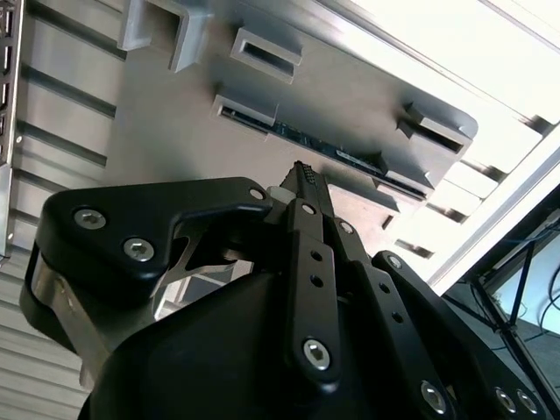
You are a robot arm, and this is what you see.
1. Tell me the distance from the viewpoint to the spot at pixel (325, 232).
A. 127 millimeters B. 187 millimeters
A.
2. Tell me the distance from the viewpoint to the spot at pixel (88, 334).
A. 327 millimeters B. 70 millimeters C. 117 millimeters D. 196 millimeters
B.
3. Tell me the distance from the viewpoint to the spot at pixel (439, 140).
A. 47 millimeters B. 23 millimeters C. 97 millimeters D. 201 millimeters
D.
